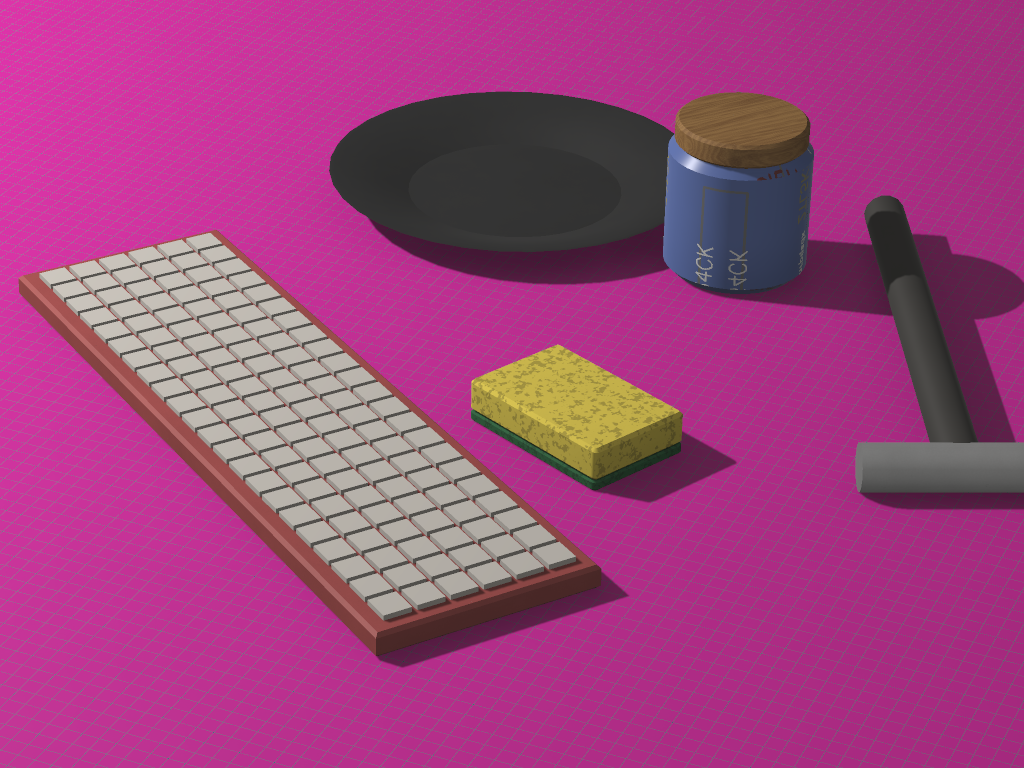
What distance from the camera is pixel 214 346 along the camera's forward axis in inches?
70.56

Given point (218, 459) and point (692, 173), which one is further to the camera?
point (692, 173)

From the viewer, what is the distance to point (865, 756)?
1.493 meters

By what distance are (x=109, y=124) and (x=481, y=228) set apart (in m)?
0.287

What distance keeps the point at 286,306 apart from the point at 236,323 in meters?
0.035

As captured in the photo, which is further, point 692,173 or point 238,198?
point 238,198

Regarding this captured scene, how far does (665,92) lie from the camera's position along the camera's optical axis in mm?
2153

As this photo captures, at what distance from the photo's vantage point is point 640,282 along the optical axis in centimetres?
190.9

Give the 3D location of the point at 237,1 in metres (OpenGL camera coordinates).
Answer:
(-0.196, 0.273, -2.276)

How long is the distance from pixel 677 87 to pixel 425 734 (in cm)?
77.0

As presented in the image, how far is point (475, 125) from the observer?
6.808 feet

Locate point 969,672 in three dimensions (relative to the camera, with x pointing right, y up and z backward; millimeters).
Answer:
(223, -141, -1556)

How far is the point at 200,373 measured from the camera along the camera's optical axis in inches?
69.48

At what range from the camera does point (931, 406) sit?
174.2cm

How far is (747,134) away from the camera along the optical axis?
1864 millimetres

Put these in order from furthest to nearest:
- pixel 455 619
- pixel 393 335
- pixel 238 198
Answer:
pixel 238 198 > pixel 393 335 > pixel 455 619

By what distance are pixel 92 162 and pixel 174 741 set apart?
2.091 ft
